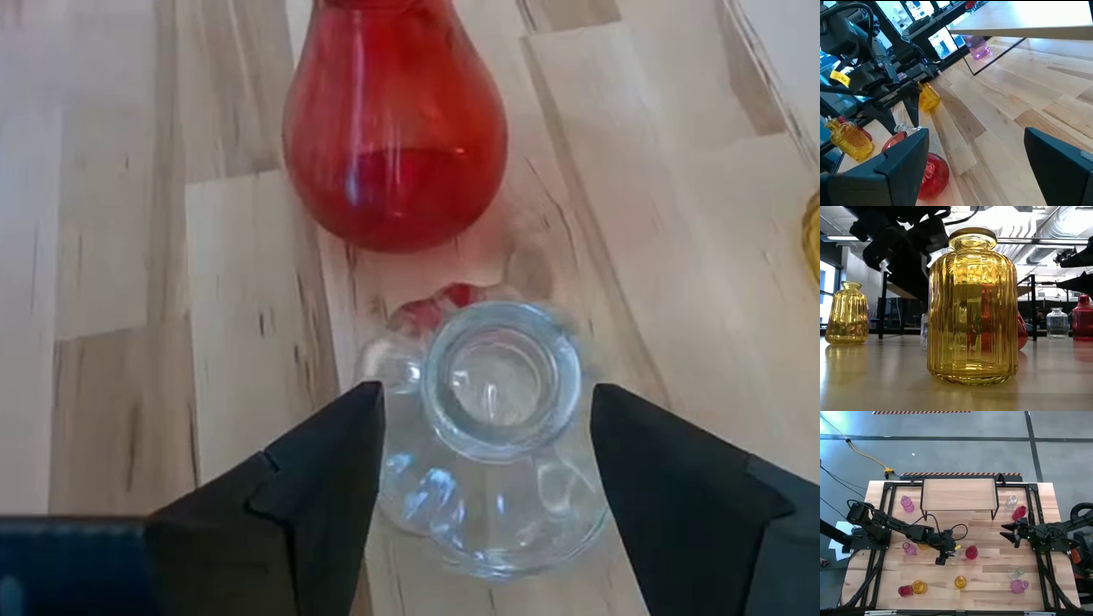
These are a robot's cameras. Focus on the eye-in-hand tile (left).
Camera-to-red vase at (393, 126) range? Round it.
0.14 m
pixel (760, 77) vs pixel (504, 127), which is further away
pixel (760, 77)
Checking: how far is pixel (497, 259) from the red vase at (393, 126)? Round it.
0.07 m
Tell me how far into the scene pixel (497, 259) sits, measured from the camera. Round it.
0.19 m
